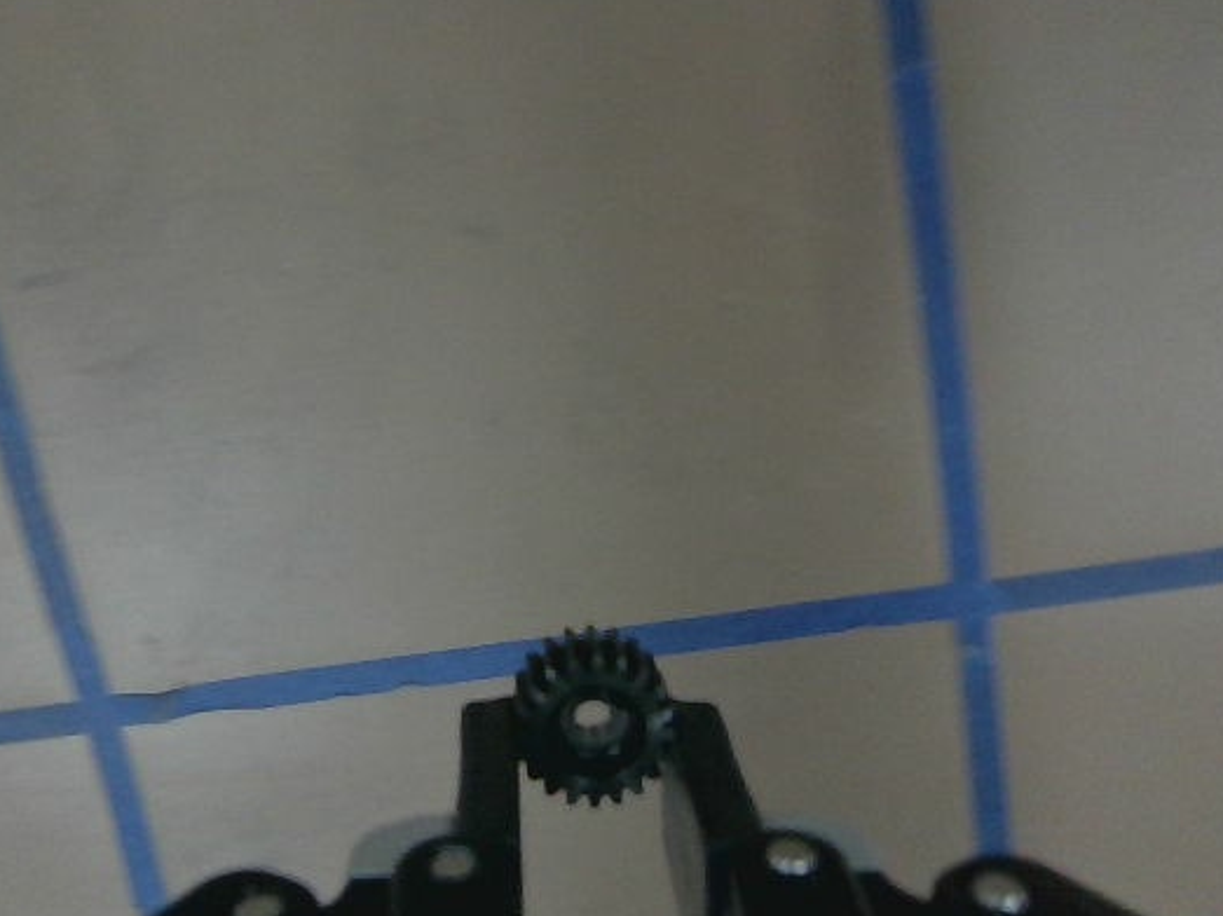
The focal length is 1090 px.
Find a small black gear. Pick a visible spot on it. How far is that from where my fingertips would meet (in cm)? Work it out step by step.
Where the fingertips would meet: at (589, 774), depth ≈ 16.0 cm
Small black gear: at (589, 694), depth ≈ 15.1 cm
Ahead = object depth − fingertip depth = 15.1 − 16.0 = -0.9 cm
Right of the fingertips ≈ -0.1 cm
Down from the fingertips ≈ -1.5 cm
Distance = √(ahead² + right² + down²) = √((-0.9)² + (-0.1)² + (-1.5)²) = 1.8 cm
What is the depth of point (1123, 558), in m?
0.279
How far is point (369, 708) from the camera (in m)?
0.297
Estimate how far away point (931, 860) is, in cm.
30.3
